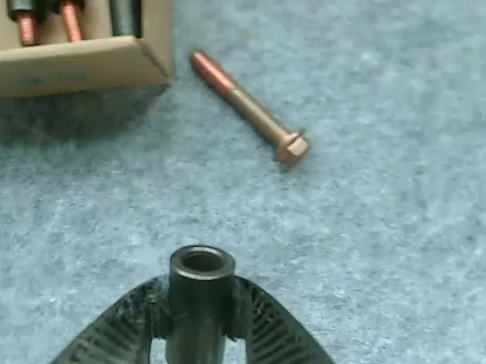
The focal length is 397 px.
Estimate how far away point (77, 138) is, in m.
0.213
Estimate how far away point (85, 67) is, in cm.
17.4
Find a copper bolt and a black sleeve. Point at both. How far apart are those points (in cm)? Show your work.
Copper bolt: at (248, 106), depth ≈ 19.0 cm
Black sleeve: at (197, 339), depth ≈ 11.2 cm
Difference in the image plane ≈ 8.9 cm
Depth difference = 19.0 − 11.2 = 7.8 cm
Distance = √(difference in the image plane² + depth difference²) = √(8.9² + 7.8²) = 11.8 cm
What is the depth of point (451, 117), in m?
0.184
